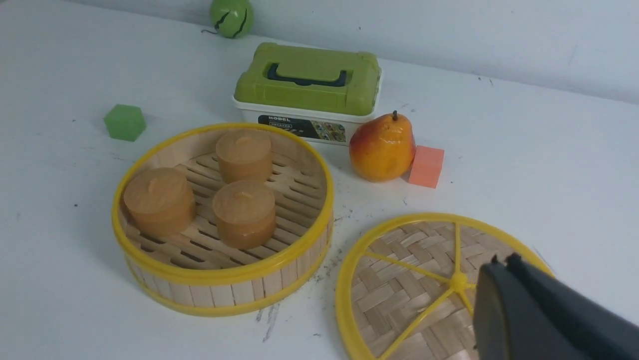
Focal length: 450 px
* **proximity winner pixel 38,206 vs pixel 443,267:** pixel 443,267
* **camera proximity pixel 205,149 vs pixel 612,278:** pixel 612,278
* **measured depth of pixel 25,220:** 51.5 cm
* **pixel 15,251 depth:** 48.6 cm
